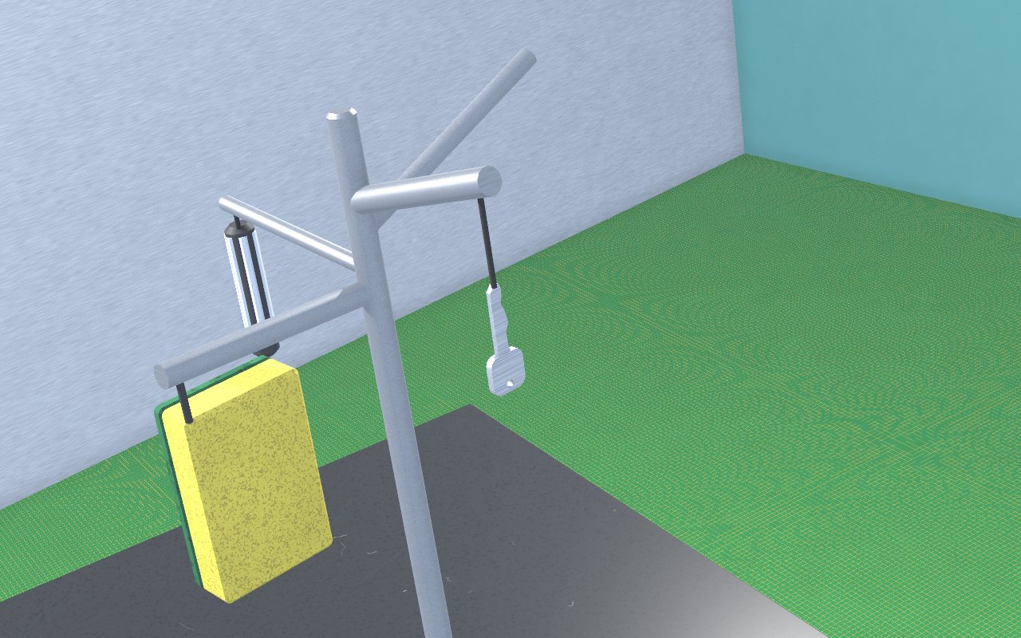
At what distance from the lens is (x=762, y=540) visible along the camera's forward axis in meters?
2.752

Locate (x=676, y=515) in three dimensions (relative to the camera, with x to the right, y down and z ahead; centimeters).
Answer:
(27.3, 32.4, 285.1)

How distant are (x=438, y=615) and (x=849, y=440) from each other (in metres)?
2.172

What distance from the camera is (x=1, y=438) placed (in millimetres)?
3142

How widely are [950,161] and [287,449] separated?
320.0 centimetres

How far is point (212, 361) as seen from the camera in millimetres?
774

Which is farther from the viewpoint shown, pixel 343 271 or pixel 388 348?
pixel 343 271

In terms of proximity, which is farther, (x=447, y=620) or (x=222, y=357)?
(x=447, y=620)

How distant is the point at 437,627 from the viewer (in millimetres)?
913

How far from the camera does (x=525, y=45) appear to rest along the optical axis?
146.93 inches

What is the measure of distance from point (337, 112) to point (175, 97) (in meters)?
2.489

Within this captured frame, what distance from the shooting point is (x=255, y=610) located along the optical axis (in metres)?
1.204

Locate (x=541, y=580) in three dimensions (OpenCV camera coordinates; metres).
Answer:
(0.021, 0.180, 1.189)

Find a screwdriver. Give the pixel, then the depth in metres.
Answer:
(250, 277), 0.920 metres

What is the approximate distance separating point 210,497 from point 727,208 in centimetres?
327.5

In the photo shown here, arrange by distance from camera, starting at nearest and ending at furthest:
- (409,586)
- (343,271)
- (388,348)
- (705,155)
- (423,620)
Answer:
(388,348) → (423,620) → (409,586) → (343,271) → (705,155)

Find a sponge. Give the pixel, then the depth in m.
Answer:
[245, 477], 0.807 m

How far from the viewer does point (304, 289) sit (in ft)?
11.505

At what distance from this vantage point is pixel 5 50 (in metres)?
2.964
